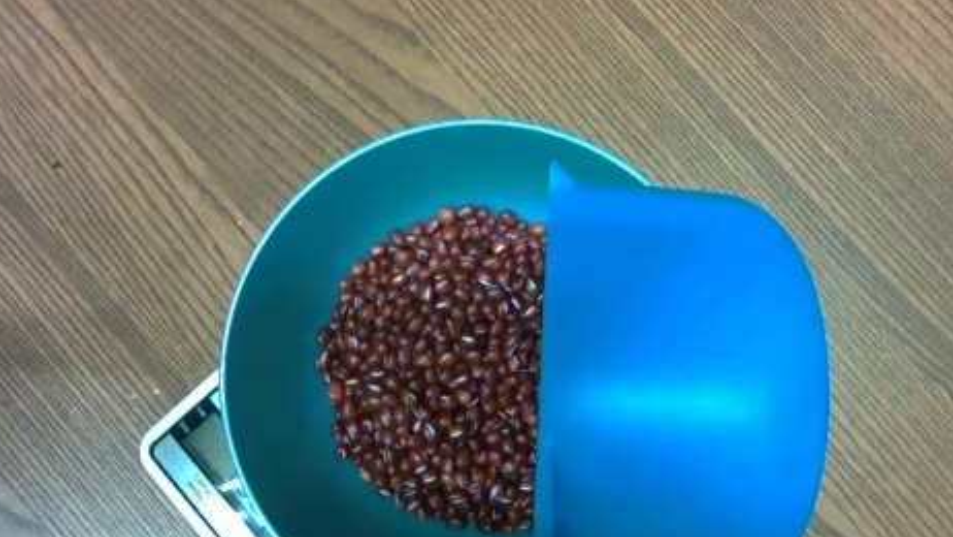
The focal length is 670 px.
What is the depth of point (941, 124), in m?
0.330
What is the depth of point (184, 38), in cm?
31.8
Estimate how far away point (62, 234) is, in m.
0.312
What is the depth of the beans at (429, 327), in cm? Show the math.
Real size ≈ 11.7 cm
Endpoints: (421, 518), (435, 215)
Size in pixels = sqrt((435 - 421)^2 + (518 - 215)^2) = 303 px
Distance from the camera = focal length * real size / size in pixels = 670 * 11.7 / 303 = 25.9 cm
